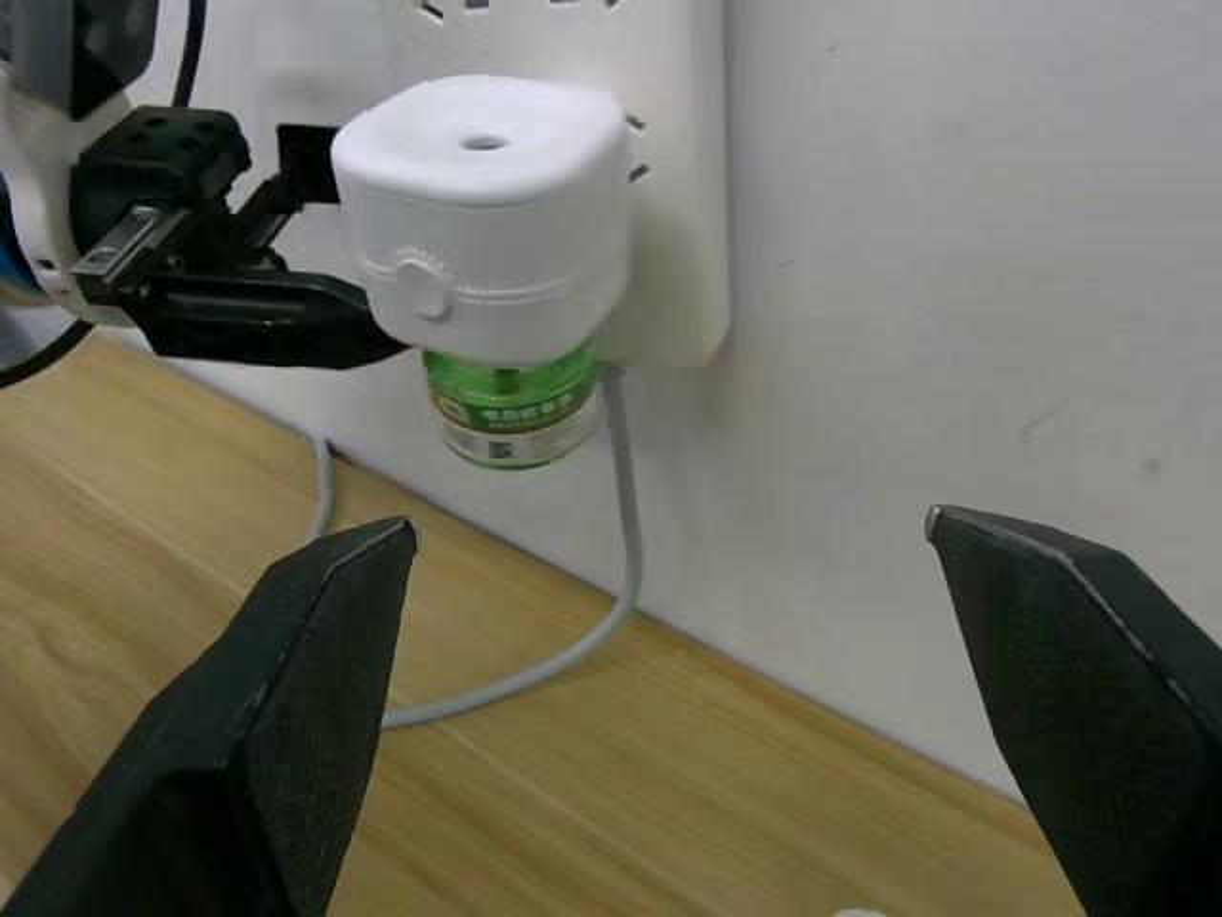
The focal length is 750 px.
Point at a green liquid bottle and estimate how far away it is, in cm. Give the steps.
Location: (506, 419)
Edge pixels: (436, 412), (597, 404)
Span in the image = sqrt((597 - 436)^2 + (412 - 404)^2) = 161 px
True span: about 4.7 cm
Depth = focal length * true span / span in the image = 750 * 4.7 / 161 = 21.9 cm
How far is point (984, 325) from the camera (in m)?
0.201
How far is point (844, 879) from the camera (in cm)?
29.2
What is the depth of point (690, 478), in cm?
30.5
